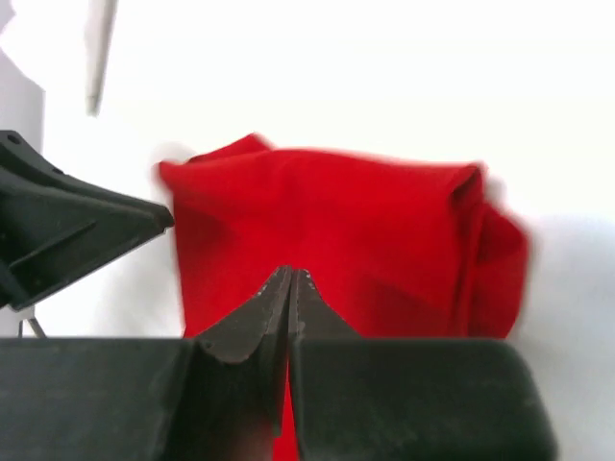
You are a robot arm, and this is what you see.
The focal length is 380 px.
the spot at column 502, row 157 z-depth = 170 millimetres
the spot at column 110, row 122 observed depth = 413 millimetres
closer to viewer the spot at column 186, row 298 vs the spot at column 55, row 313 = The spot at column 186, row 298
direct distance the spot at column 55, row 313–the spot at column 110, row 122 = 365 millimetres
z offset the spot at column 253, row 200 from the spot at column 553, row 115 = 88 millimetres
range to the spot at column 299, row 50 = 238 millimetres
